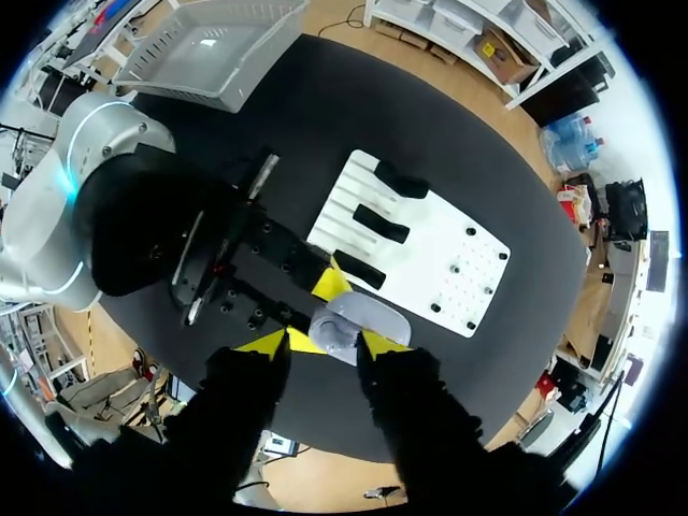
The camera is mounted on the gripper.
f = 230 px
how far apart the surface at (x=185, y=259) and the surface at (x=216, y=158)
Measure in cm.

22.8 centimetres.

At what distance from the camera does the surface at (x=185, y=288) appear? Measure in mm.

120 millimetres.

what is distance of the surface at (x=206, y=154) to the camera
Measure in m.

0.280 metres.

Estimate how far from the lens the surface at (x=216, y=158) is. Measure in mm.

281 millimetres.

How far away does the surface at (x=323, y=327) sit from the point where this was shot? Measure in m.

0.118 metres.

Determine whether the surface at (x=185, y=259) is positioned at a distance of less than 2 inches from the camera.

No.

